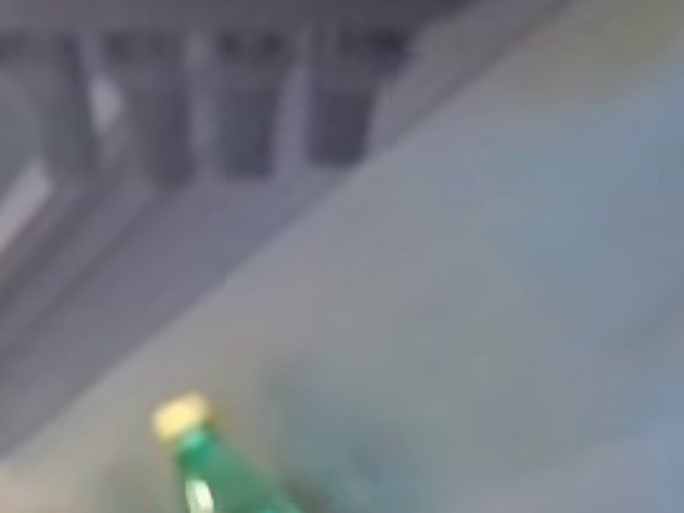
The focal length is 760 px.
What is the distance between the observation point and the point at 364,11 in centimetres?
6.9

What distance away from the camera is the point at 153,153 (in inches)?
4.74

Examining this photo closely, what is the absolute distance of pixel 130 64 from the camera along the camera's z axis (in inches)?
3.20

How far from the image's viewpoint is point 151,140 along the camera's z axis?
0.11 metres
